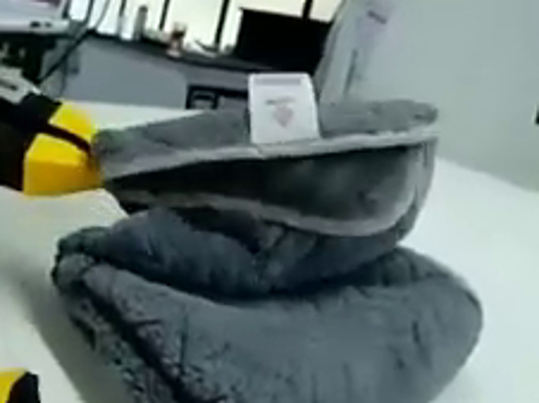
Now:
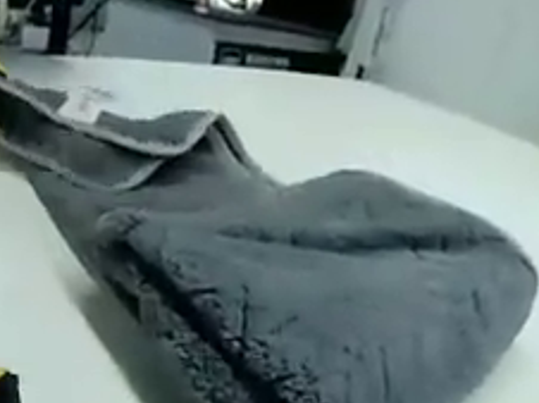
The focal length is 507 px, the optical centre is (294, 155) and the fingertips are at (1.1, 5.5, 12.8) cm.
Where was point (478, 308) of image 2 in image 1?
[417, 340]
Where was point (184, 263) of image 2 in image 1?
[132, 298]
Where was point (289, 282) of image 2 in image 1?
[229, 315]
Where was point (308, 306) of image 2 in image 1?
[244, 336]
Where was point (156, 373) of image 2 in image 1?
[106, 396]
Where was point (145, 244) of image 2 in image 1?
[98, 282]
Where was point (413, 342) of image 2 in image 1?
[344, 369]
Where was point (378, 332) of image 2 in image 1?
[310, 360]
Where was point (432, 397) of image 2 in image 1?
out of view
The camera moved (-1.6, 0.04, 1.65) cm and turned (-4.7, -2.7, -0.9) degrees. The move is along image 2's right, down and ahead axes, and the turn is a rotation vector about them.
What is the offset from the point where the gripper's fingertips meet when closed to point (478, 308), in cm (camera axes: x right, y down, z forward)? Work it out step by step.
Same point in image 1: (417, 340)
Lens distortion: too large to triangulate
Depth by eye ~ 20.5 cm
Right of the camera ~ 8.1 cm
Down from the camera ~ 6.7 cm
Offset = (right, down, depth) - fingertips = (8.1, 6.7, 20.5) - (1.1, 5.5, 12.8) = (7.0, 1.2, 7.7) cm
Between the fingers? no
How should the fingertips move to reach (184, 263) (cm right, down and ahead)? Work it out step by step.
Same point in image 1: (132, 298)
Lens distortion: too large to triangulate
Depth by eye ~ 17.7 cm
Right of the camera = (x - centre x) * depth / focal length = (184 - 294) * 17.7 / 507 = -3.8 cm
Down from the camera = (y - centre y) * depth / focal length = (263 - 155) * 17.7 / 507 = 3.8 cm
Offset = (right, down, depth) - fingertips = (-3.8, 3.8, 17.7) - (1.1, 5.5, 12.8) = (-4.9, -1.7, 4.9) cm
Between the fingers? no
